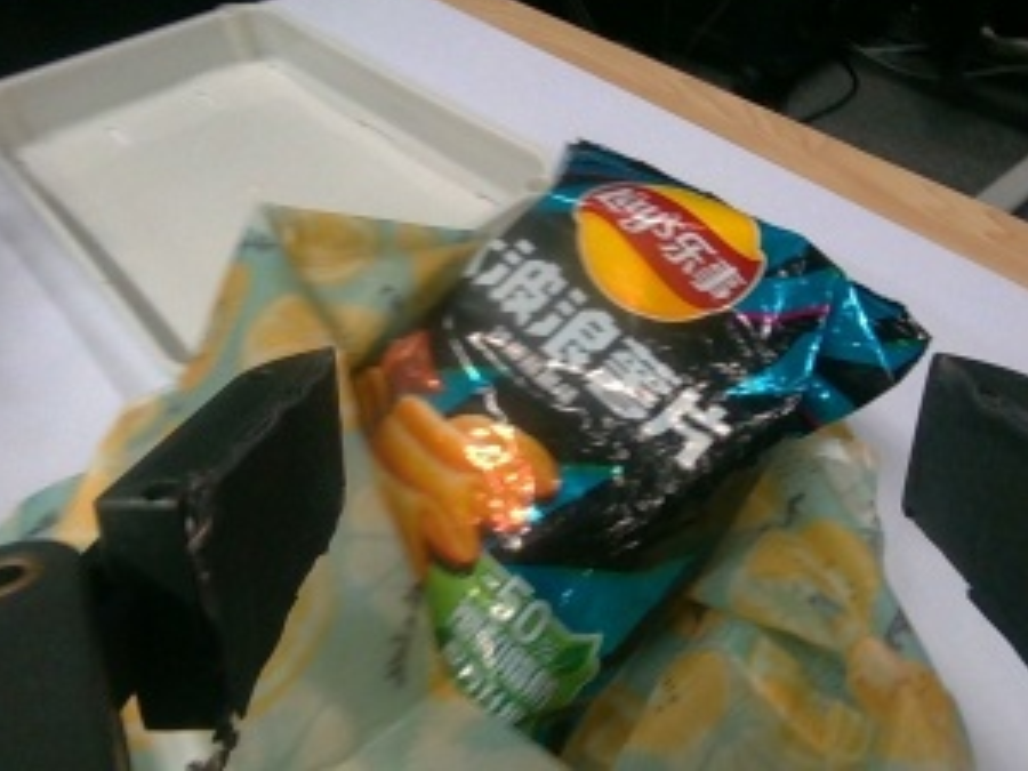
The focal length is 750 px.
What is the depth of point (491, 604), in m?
0.199
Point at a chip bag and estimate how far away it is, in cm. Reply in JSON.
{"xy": [649, 337], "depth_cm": 23.0}
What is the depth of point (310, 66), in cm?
51.0
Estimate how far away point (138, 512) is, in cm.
6.1
